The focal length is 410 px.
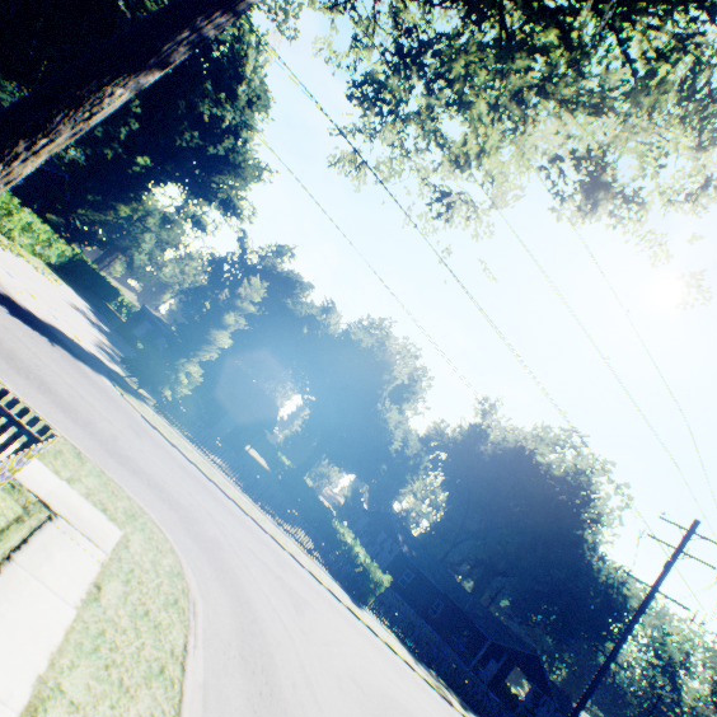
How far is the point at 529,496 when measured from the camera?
60.5 meters

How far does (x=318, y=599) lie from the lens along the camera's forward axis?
17.3 m

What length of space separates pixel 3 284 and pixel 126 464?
37.1 feet

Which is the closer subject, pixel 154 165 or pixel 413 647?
pixel 413 647

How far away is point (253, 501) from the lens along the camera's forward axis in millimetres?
22850

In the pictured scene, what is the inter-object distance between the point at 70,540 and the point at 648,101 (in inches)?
469

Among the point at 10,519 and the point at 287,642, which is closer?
the point at 10,519

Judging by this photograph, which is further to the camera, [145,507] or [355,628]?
[355,628]

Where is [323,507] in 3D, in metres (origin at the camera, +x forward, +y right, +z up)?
(36.20, -3.21, -13.49)

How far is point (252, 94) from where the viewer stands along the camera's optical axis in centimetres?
4172

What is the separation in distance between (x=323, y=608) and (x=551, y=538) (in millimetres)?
49721

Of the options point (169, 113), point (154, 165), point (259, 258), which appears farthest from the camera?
point (259, 258)

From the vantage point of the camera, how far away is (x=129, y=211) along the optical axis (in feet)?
142

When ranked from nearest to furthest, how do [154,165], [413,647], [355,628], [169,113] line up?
[355,628], [413,647], [169,113], [154,165]

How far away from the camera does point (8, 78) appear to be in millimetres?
31843

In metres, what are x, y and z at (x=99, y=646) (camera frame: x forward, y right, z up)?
(5.14, -3.40, -3.79)

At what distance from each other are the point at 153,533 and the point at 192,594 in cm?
174

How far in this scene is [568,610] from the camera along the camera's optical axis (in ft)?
191

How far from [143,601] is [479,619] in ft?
146

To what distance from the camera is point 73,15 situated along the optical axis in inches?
1324

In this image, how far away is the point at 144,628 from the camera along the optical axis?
6.16 m

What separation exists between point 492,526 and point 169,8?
67485 mm

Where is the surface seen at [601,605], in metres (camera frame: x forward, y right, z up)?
(52.49, 30.98, -31.69)
